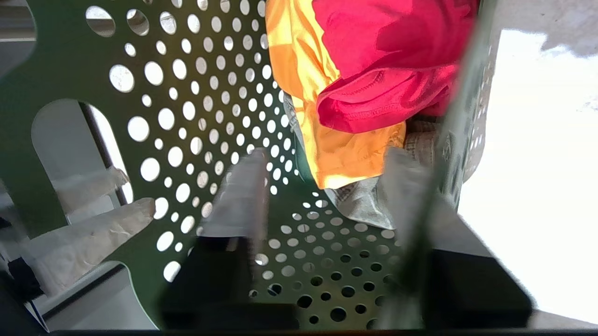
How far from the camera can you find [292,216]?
40.7 centimetres

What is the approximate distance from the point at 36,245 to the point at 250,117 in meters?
0.22

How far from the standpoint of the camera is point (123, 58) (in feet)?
0.62

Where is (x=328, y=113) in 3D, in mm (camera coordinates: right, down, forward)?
(23, -50, 261)

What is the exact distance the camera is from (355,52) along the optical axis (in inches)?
8.94

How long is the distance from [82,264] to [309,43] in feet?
0.80

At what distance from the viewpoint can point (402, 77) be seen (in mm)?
223

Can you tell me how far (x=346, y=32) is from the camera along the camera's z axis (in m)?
0.22

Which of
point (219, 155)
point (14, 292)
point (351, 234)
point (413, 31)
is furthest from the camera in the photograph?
point (351, 234)

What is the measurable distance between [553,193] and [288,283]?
1.022 feet

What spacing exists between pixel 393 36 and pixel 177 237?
0.756 ft

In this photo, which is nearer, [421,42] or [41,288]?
[41,288]

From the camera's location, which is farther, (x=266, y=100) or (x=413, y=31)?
(x=266, y=100)

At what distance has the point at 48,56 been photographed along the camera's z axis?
152mm

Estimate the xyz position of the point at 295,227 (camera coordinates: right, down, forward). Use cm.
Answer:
(-0.7, 7.4, 39.2)

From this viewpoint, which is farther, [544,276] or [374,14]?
[544,276]

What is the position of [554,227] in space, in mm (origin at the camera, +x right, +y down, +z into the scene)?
(301, 67, 356)

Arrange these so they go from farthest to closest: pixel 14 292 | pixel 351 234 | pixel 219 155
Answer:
pixel 351 234, pixel 219 155, pixel 14 292

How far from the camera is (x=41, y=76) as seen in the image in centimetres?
15.0

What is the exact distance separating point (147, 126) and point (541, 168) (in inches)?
15.49

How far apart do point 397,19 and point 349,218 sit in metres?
0.26

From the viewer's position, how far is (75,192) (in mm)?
175

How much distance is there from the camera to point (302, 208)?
1.384ft
